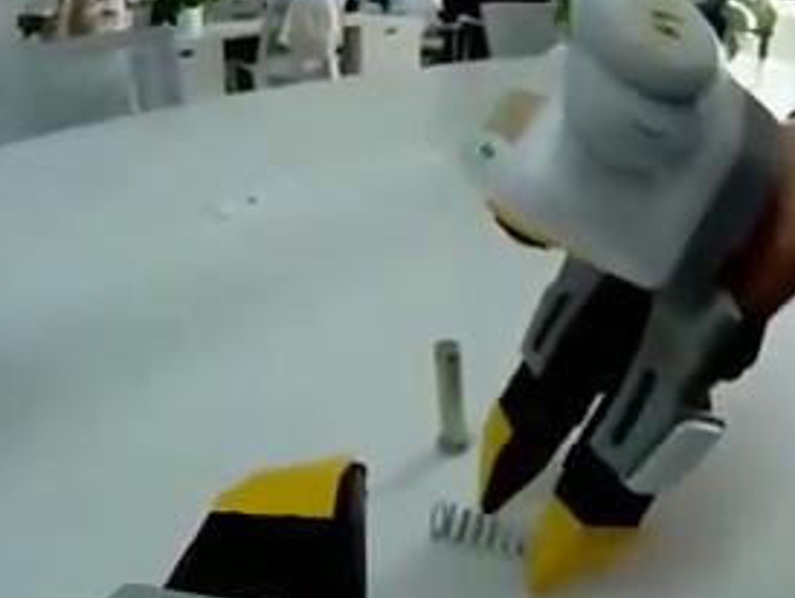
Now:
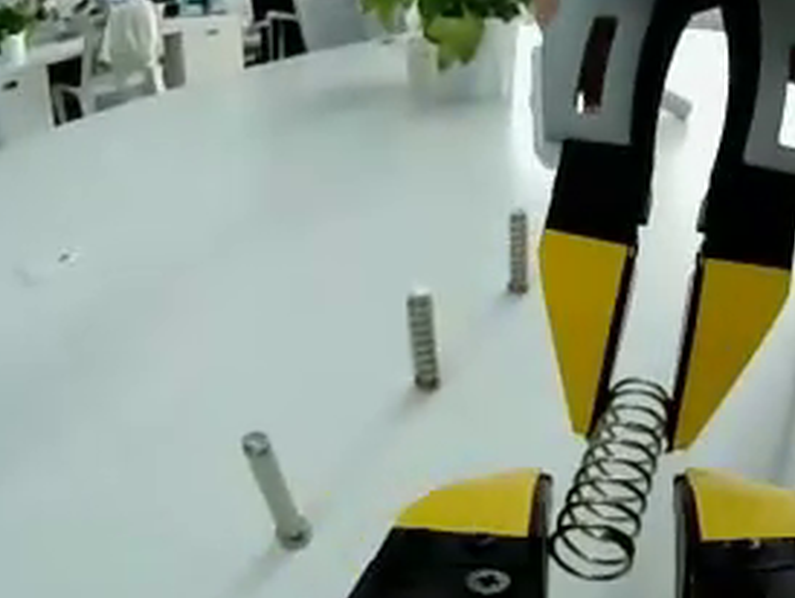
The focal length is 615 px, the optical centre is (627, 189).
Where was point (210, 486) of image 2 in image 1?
[379, 398]
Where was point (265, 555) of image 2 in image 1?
[425, 457]
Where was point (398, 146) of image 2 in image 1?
hidden
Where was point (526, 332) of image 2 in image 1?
hidden
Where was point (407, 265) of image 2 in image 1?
hidden
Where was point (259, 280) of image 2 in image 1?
[444, 242]
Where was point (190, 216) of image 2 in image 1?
[377, 183]
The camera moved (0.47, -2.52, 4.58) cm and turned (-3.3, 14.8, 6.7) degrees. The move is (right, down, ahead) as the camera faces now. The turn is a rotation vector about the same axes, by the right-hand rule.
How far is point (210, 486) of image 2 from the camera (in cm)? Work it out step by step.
Match in image 1: (379, 398)
Lens distortion: too large to triangulate
Estimated depth ≈ 21.5 cm
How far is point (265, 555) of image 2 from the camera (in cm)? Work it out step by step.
Match in image 1: (425, 457)
Lens distortion: too large to triangulate
Estimated depth ≈ 18.9 cm
